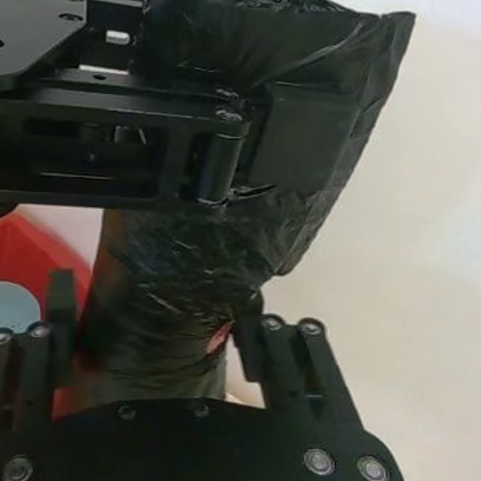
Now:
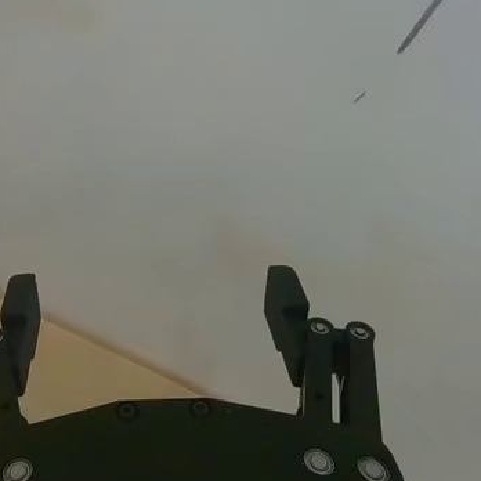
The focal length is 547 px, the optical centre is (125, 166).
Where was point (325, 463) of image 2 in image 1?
on the gripper
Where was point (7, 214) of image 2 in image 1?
hidden
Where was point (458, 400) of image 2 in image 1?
out of view
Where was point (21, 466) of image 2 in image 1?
on the gripper
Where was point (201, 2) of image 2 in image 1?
out of view
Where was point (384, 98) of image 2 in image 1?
out of view
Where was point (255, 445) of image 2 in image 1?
on the gripper
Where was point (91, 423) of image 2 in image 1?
on the gripper
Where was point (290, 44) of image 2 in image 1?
out of view
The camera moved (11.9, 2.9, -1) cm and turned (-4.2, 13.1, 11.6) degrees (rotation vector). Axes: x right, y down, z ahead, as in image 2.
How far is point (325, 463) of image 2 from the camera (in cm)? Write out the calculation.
Match in image 1: it moves with the camera, so can't triangulate
Depth ≈ 10.0 cm
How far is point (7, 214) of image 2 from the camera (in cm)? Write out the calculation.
Match in image 1: hidden, so can't triangulate
Depth ≈ 34.1 cm
